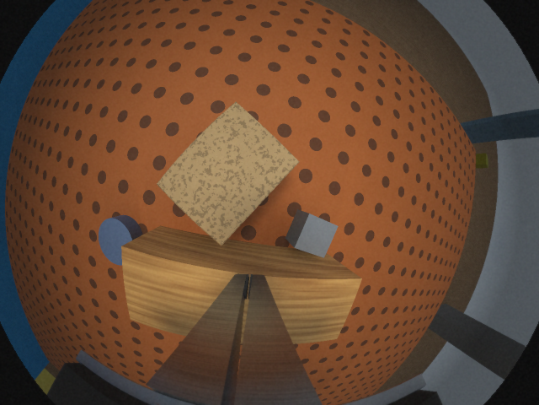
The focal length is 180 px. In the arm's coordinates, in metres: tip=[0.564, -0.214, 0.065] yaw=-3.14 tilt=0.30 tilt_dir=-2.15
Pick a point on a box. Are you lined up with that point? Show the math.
Box: pixel (226, 173)
Going straight down, the gripper lands at: (244, 239)
Gap right in the picture ≈ -0.012 m
Gap up in the picture ≈ 0.058 m
Picture right, in the arm's axes = (cos(yaw), sin(yaw)) = (cos(-3.14), sin(-3.14)) = (-1.000, -0.002)
Picture up, in the arm's axes = (-sin(yaw), cos(yaw)) = (0.002, -1.000)
Move = gap right × picture right + gap up × picture up = -0.012 × (-1.000, -0.002) + 0.058 × (0.002, -1.000) = (0.012, -0.058) m
Goal = tip + move = (0.564, -0.214) + (0.012, -0.058) = (0.576, -0.272) m
Distance to move = √(0.012² + (-0.058)²) = 0.059 m
Lined up (within 0.02 m)? 0.059 ≥ 0.02, so no
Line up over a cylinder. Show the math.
Cylinder: pixel (117, 236)
Going straight down, the gripper lands at: (244, 239)
Gap right in the picture ≈ -0.121 m
Gap up in the picture ≈ 0.006 m
Picture right, in the arm's axes = (cos(yaw), sin(yaw)) = (cos(-3.14), sin(-3.14)) = (-1.000, -0.002)
Picture up, in the arm's axes = (-sin(yaw), cos(yaw)) = (0.002, -1.000)
Move = gap right × picture right + gap up × picture up = -0.121 × (-1.000, -0.002) + 0.006 × (0.002, -1.000) = (0.121, -0.006) m
Goal = tip + move = (0.564, -0.214) + (0.121, -0.006) = (0.685, -0.220) m
Distance to move = √(0.121² + (-0.006)²) = 0.121 m
Lined up to begin with (within 0.02 m)? 0.121 ≥ 0.02, so no
